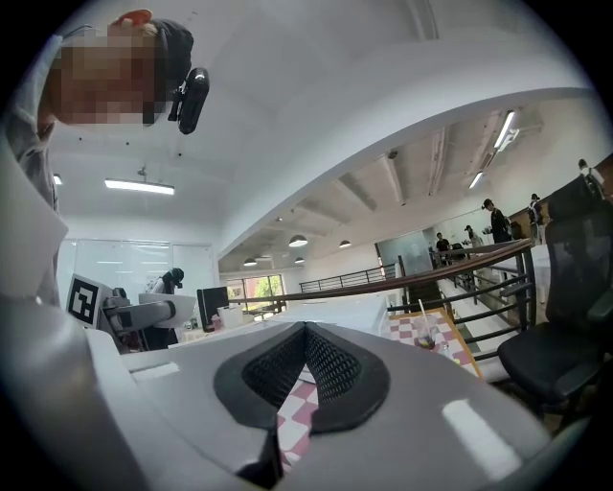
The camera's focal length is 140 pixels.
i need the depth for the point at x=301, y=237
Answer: 12.8 ft
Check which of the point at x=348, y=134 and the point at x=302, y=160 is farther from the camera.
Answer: the point at x=302, y=160
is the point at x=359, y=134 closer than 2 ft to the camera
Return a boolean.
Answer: false
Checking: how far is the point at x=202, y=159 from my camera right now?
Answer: 7.2 ft
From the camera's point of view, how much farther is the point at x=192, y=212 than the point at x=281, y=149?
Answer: 3.6 ft
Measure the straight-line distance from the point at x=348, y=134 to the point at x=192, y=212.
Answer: 12.3 ft
